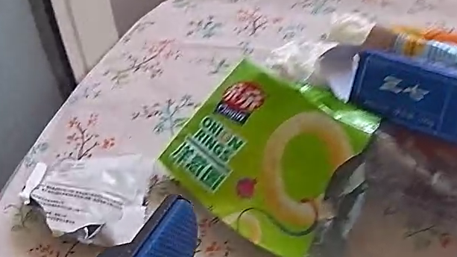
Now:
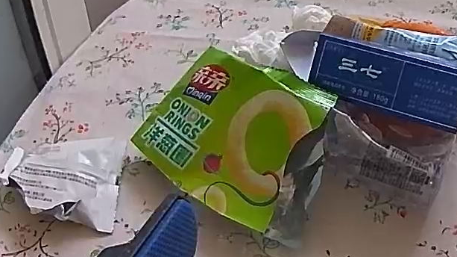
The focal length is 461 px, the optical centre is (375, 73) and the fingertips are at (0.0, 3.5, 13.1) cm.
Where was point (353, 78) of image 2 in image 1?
[396, 99]
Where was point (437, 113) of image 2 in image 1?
out of view
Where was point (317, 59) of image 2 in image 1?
[357, 78]
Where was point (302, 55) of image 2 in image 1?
[341, 72]
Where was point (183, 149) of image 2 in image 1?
[214, 171]
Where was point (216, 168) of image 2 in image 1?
[250, 193]
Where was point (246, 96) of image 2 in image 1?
[283, 117]
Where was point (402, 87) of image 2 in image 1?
[448, 109]
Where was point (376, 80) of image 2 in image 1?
[421, 101]
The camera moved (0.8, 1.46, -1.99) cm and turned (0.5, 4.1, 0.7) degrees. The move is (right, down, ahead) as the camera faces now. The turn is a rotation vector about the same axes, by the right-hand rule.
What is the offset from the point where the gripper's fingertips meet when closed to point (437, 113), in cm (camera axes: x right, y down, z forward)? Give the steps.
In image 1: out of view, so can't triangulate
Depth by eye ≈ 29.1 cm
Right of the camera = (x − centre x) × depth / focal length = (437 − 375) × 29.1 / 461 = 3.9 cm
Down from the camera = (y − centre y) × depth / focal length = (113 − 73) × 29.1 / 461 = 2.5 cm
From the fingertips = (right, down, depth) − fingertips = (3.9, 2.5, 29.1) − (0.0, 3.5, 13.1) = (3.9, -1.0, 16.0) cm
Between the fingers? no
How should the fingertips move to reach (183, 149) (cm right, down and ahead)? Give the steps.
In image 1: (214, 171)
Lens distortion: large, but it has little effect on this depth
Corrected for the turn = (214, 171) rotated by (-0.5, -4.1, -0.7) degrees = (177, 180)
Shift in y = 180 − 149 = 31 px
Pixels from centre = 180 − 73 = 107 px
Depth = (focal length × move down − pixels from centre × move ahead) / shift = (461 × 1.46 − 107 × (-1.99)) / 31 = (673.06 − (-212.93)) / 31 = 885.99 / 31 = 28.6 cm
Right of the camera ≈ -12.9 cm
Down from the camera ≈ 5.1 cm
From the fingertips = (right, down, depth) − fingertips = (-12.9, 5.1, 28.6) − (0.0, 3.5, 13.1) = (-12.9, 1.6, 15.5) cm
Between the fingers? no
